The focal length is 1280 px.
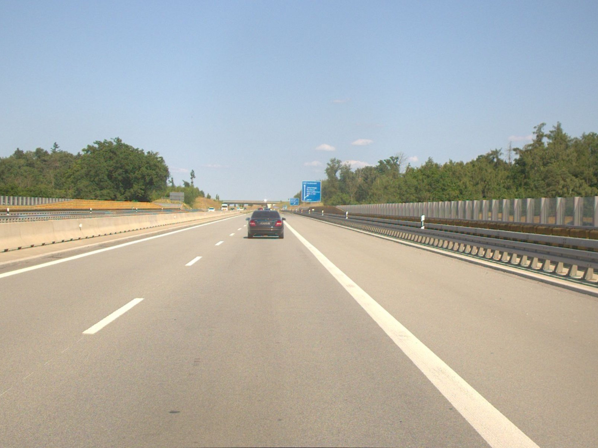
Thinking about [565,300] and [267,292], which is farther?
[267,292]

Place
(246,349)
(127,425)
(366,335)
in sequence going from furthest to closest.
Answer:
(366,335)
(246,349)
(127,425)

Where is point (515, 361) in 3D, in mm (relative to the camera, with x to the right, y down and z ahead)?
(2146, 1362, 12749)

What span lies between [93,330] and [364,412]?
6879 mm

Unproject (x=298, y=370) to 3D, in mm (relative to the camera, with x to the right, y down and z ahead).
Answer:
(-3, 1382, 12186)

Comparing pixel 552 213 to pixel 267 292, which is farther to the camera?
pixel 552 213

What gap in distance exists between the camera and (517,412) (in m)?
9.66

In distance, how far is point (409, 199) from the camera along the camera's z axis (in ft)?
256

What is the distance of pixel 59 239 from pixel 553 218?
1713 cm

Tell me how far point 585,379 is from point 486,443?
330cm

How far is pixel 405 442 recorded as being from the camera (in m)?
8.36

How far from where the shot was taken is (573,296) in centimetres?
2153

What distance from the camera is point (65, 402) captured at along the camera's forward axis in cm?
1005

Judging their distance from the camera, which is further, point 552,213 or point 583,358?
point 552,213

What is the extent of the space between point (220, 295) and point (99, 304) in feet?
9.37

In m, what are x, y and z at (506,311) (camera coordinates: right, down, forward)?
(3.04, 1.27, 18.78)

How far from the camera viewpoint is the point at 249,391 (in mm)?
10762

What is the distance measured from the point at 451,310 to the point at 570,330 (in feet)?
10.4

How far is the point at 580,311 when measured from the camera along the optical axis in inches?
739

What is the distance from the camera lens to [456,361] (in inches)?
505

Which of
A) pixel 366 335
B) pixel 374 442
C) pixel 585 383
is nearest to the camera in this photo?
pixel 374 442

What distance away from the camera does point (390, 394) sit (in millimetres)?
10549

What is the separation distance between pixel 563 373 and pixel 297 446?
4.34 meters
